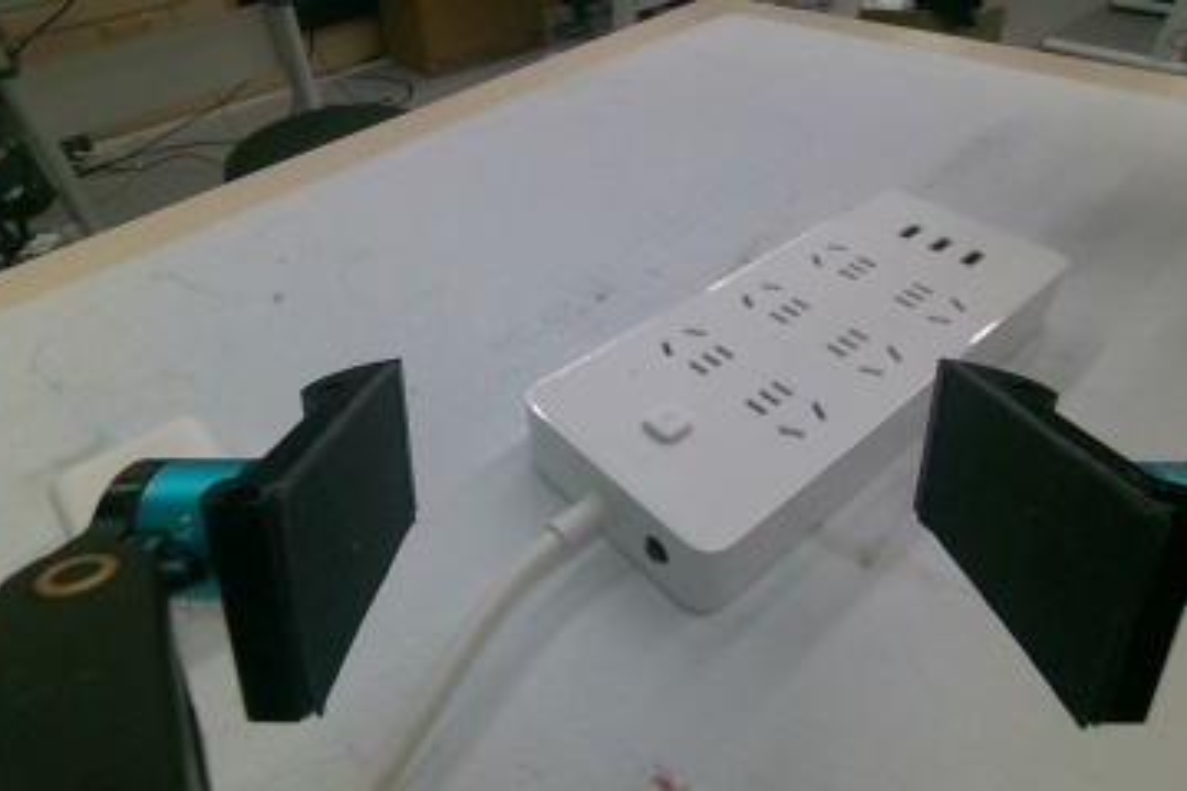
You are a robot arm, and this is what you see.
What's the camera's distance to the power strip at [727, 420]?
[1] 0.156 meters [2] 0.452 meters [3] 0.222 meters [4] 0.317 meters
3
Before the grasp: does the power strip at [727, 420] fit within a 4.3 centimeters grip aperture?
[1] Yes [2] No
2
